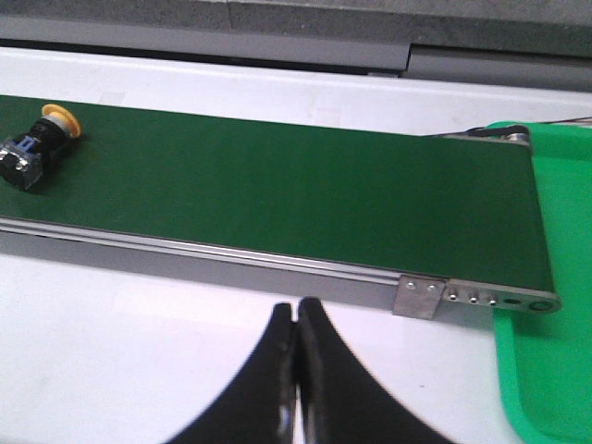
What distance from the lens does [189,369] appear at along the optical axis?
14.61 inches

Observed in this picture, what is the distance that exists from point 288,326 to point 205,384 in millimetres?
298

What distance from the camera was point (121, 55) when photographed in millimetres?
623

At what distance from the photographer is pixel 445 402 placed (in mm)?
344

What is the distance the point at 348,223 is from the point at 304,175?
0.204 ft

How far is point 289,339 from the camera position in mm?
92

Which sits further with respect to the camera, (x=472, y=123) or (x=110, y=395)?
(x=472, y=123)

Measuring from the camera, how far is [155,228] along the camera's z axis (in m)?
0.370

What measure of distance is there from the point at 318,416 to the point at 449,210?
0.321m

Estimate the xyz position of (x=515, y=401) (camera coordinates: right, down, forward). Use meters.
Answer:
(0.146, 0.128, 0.309)

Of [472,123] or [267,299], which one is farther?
[472,123]

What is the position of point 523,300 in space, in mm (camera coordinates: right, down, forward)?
(160, 63, 327)

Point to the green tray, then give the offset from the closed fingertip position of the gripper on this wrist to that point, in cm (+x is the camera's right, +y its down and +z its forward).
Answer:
(546, 388), offset (18.4, 10.0, 22.4)

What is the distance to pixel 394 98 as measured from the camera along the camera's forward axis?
1.783 feet

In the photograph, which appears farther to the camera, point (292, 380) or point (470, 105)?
point (470, 105)

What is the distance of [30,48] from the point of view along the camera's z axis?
63.8cm

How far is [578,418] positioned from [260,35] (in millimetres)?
506

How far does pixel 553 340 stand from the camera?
36.3 centimetres
